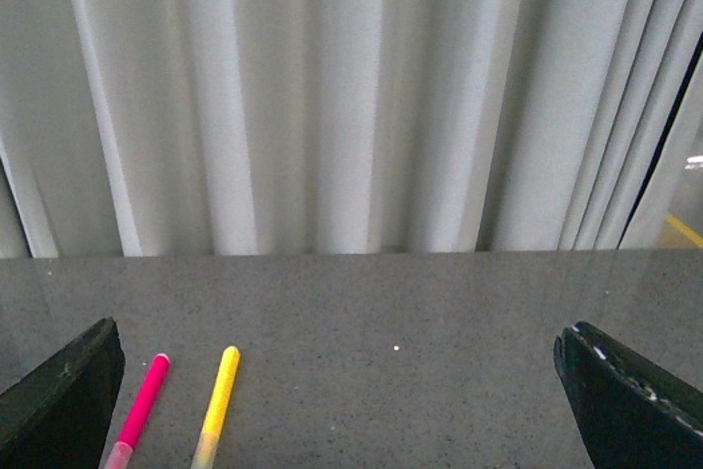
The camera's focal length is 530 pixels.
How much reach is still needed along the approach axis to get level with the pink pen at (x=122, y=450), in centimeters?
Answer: 18.3
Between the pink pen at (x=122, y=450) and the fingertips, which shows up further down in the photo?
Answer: the pink pen at (x=122, y=450)
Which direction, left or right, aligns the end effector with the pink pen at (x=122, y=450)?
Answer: left
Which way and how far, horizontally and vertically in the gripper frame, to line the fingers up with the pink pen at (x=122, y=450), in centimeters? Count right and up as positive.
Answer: -13.5, -28.5
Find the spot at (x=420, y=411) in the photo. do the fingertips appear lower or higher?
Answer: higher
